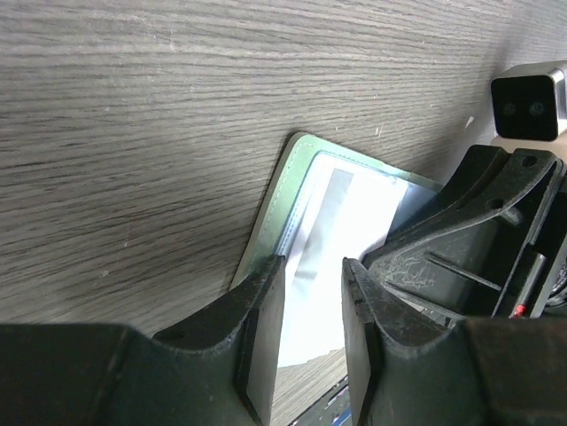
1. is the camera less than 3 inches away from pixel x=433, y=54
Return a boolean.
False
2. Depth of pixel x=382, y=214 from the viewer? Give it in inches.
About 7.2 inches from the camera.
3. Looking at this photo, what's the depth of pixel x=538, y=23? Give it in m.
Somewhere near 0.243 metres.
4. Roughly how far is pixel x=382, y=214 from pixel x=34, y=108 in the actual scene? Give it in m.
0.144 metres
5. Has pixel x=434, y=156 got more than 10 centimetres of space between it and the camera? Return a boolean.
True
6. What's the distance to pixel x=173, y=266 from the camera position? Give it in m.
Depth: 0.120 metres.
